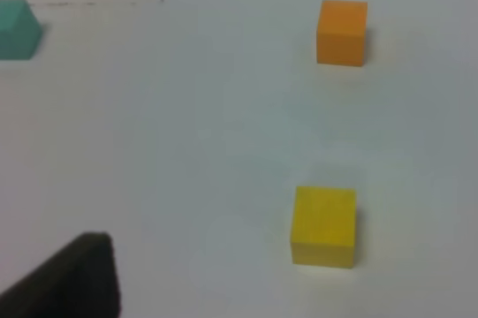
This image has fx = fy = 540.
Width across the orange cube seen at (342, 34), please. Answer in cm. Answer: 3.7 centimetres.
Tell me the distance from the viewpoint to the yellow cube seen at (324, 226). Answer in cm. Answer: 31.5 centimetres.
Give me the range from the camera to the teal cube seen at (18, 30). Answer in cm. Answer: 44.7 centimetres.
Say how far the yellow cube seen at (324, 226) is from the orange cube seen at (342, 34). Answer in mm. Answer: 161 millimetres.
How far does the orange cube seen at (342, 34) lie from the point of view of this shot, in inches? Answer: 16.2 inches.
